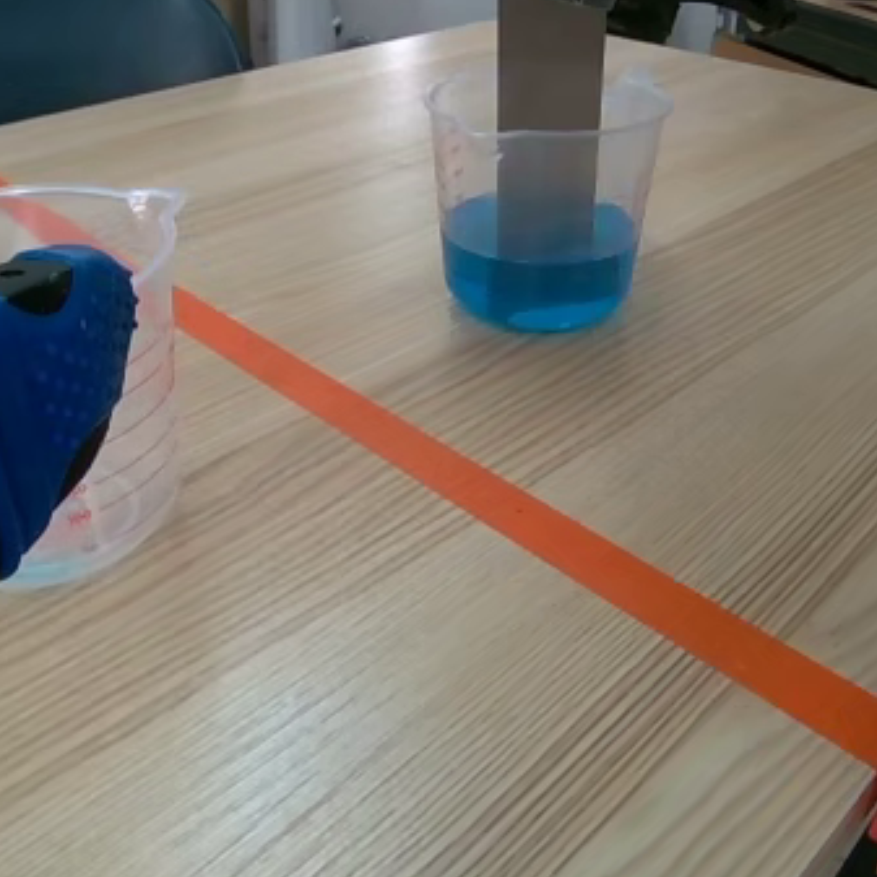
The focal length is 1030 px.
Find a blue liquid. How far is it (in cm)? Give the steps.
Position in the image: (566, 290)
Edge pixels: (447, 259), (631, 272)
Size in the image = sqrt((631 - 447)**2 + (272 - 259)**2) = 184 px
Actual size ~ 7.2 cm
Depth = focal length * actual size / size in the image = 1030 * 7.2 / 184 = 40.3 cm
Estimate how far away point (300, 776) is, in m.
0.23
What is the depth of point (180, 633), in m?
0.26
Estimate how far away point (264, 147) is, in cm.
61.0
